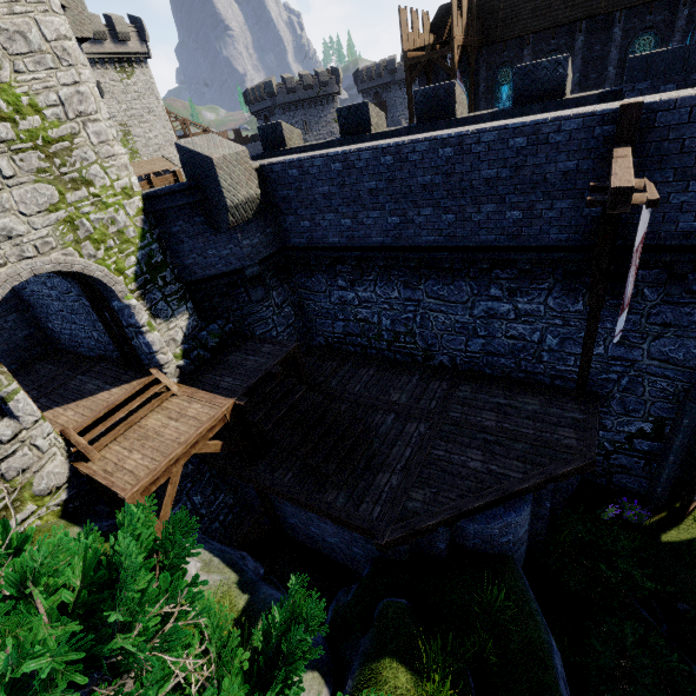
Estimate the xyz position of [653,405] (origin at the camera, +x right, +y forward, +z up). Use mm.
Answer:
(8040, 10063, -1510)

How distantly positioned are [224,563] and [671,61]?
15.6 metres

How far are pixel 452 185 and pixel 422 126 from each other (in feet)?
15.3

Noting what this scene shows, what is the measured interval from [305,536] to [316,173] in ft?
36.0

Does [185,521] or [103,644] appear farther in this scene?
[185,521]

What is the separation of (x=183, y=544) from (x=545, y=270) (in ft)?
31.8

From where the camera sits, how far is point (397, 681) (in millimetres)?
6464

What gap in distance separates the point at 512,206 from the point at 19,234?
1070cm

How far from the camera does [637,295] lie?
8848mm

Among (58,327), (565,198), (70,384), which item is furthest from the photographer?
(58,327)

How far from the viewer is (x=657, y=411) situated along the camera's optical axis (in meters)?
10.1

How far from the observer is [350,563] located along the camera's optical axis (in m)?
11.3

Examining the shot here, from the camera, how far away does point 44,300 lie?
13035 millimetres

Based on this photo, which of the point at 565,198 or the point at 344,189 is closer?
the point at 565,198

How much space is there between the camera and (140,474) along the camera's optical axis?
823 centimetres

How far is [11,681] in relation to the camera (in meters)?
1.70

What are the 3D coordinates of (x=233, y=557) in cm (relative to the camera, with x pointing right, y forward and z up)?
(-283, 931, -517)

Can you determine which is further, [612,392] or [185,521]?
[612,392]

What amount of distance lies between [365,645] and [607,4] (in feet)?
113

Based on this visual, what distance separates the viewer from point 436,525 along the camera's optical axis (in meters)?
8.36

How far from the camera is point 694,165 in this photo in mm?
6868

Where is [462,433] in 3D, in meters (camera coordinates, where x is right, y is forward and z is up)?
(3.08, 10.25, -2.31)

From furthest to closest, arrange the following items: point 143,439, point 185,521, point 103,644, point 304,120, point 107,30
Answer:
1. point 304,120
2. point 107,30
3. point 143,439
4. point 185,521
5. point 103,644
